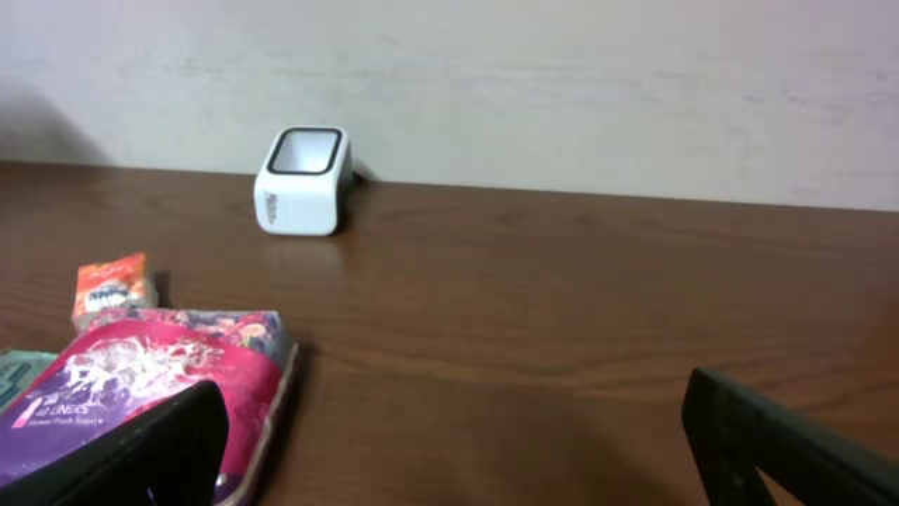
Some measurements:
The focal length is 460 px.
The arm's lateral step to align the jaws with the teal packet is 263 millimeters to the left.
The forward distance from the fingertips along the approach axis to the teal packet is 152 millimeters.
